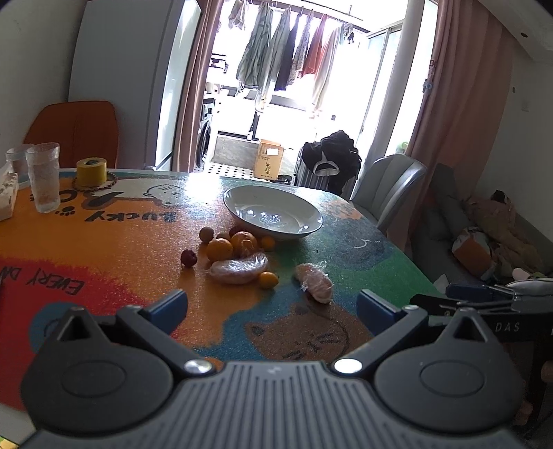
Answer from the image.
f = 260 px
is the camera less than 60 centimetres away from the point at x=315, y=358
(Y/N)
Y
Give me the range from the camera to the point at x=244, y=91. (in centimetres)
Close to 241.4 centimetres.
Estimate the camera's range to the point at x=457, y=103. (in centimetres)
About 137.7 centimetres from the camera.
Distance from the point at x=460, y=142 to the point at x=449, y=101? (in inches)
Looks like 16.5 inches.
